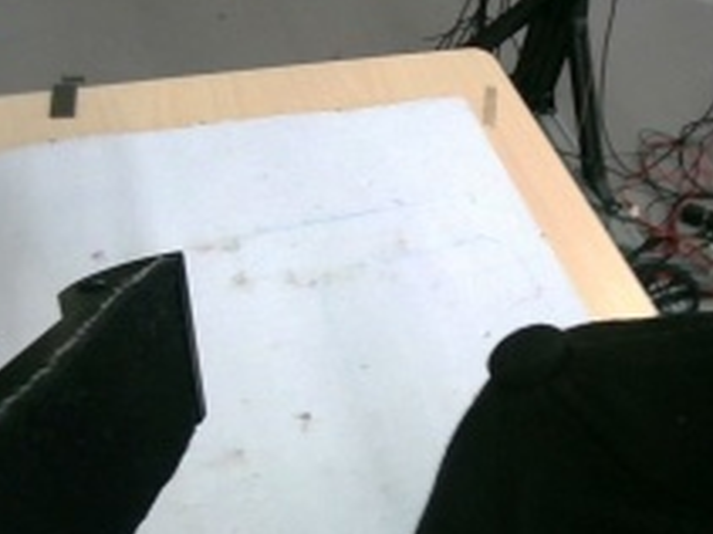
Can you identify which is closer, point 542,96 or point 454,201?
point 454,201

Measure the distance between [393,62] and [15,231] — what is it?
405 millimetres

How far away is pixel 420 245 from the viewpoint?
0.629m

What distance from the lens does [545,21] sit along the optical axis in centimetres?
150.4

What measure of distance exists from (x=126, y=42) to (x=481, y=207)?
4.355ft

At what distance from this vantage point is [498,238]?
64.2cm

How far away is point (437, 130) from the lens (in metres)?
0.722

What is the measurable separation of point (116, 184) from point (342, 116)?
8.43 inches

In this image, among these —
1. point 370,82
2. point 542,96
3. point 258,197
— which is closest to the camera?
point 258,197

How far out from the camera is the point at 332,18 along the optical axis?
6.163 feet

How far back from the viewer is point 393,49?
1.829 m

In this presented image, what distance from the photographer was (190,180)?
65.3 cm

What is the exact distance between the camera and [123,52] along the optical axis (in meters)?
1.719

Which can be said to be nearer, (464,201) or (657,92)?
(464,201)

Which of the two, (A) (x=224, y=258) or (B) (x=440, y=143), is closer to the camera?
(A) (x=224, y=258)

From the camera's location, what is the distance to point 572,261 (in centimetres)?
63.8

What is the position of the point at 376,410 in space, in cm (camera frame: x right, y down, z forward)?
(1.7, 10.3, 53.3)

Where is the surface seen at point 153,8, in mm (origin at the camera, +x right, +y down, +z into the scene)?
(-474, -619, 1824)

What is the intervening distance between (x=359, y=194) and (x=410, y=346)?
0.160 meters

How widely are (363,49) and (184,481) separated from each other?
4.891ft

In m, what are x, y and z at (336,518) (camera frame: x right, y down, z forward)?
(-0.011, 0.162, 0.484)

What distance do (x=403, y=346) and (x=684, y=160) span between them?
1428 mm

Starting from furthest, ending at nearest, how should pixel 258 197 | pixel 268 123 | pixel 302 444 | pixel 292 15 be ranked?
pixel 292 15
pixel 268 123
pixel 258 197
pixel 302 444
